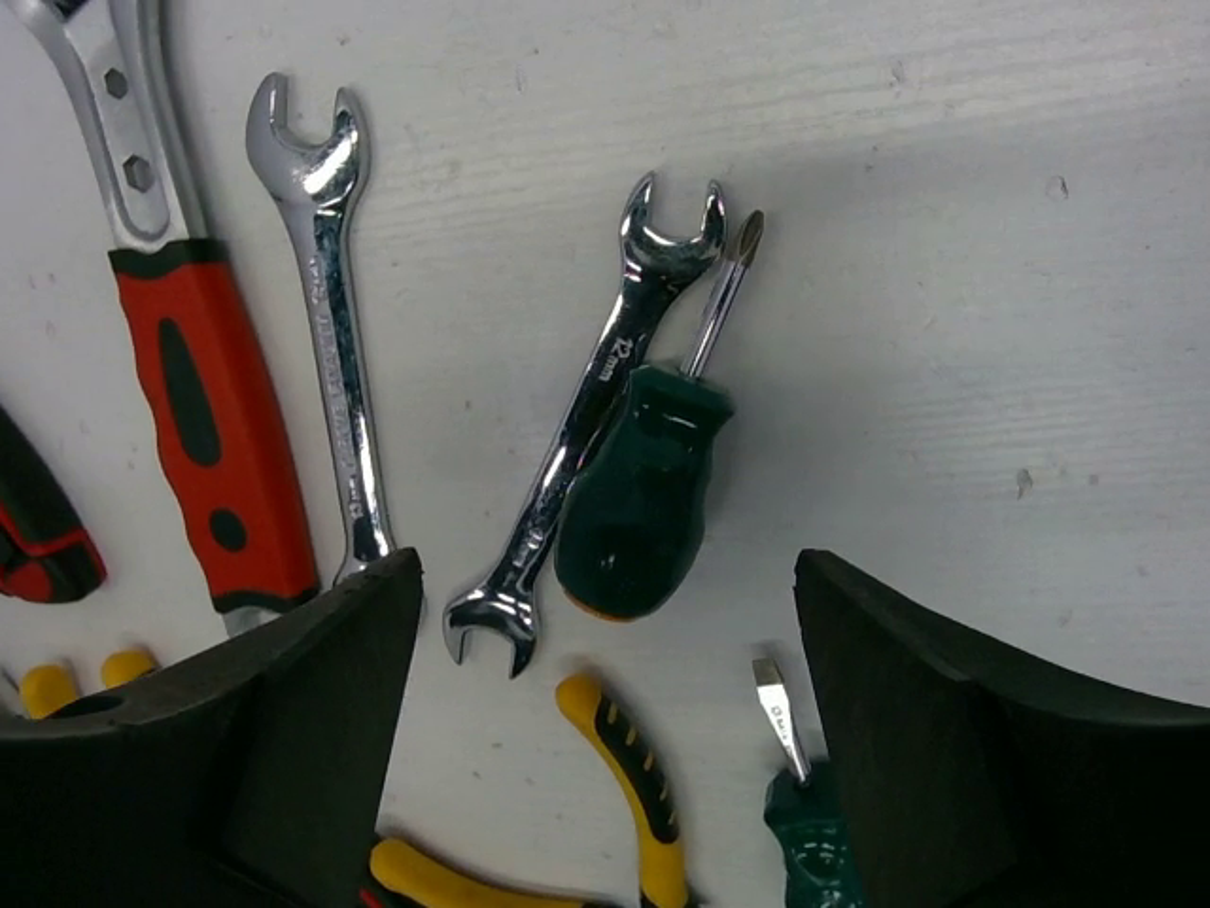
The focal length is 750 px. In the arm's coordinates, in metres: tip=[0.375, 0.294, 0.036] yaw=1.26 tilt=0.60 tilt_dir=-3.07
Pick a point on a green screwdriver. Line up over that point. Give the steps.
Green screwdriver: at (632, 524)
Spot straight below the gripper: (626, 539)
Offset right in the picture ≈ 0.001 m
Offset up in the picture ≈ 0.003 m
Picture right, in the arm's axes = (cos(yaw), sin(yaw)) = (cos(1.26), sin(1.26)) = (0.306, 0.952)
Picture up, in the arm's axes = (-sin(yaw), cos(yaw)) = (-0.952, 0.306)
Move = offset right * picture right + offset up * picture up = 0.001 * (0.306, 0.952) + 0.003 * (-0.952, 0.306) = (-0.003, 0.002) m
Goal = tip + move = (0.375, 0.294) + (-0.003, 0.002) = (0.372, 0.296) m
Length of the move = sqrt((-0.003)^2 + 0.002^2) = 0.004 m
Lined up to begin with (within 0.02 m)? 0.004 < 0.02, so yes
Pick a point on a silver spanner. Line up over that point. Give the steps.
Silver spanner: at (662, 265)
Spot straight below the gripper: (626, 539)
Offset right in the picture ≈ 0.003 m
Offset up in the picture ≈ 0.058 m
Picture right, in the arm's axes = (cos(yaw), sin(yaw)) = (cos(1.26), sin(1.26)) = (0.306, 0.952)
Picture up, in the arm's axes = (-sin(yaw), cos(yaw)) = (-0.952, 0.306)
Move = offset right * picture right + offset up * picture up = 0.003 * (0.306, 0.952) + 0.058 * (-0.952, 0.306) = (-0.054, 0.021) m
Goal = tip + move = (0.375, 0.294) + (-0.054, 0.021) = (0.321, 0.315) m
Length of the move = sqrt((-0.054)^2 + 0.021^2) = 0.058 m
Lined up to begin with (within 0.02 m)? 0.058 >= 0.02, so no
